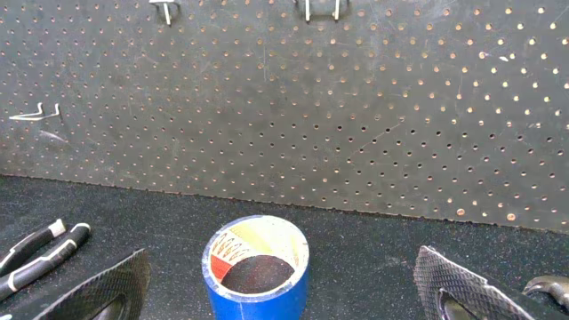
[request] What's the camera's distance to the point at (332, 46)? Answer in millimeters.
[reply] 296
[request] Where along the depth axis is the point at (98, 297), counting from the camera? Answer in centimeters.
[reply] 7.1
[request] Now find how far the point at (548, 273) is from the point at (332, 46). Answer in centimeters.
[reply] 30.2
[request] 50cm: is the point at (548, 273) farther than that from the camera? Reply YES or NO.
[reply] NO
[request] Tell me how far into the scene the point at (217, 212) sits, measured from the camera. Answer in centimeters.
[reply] 37.1
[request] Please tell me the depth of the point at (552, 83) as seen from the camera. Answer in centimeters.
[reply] 26.5
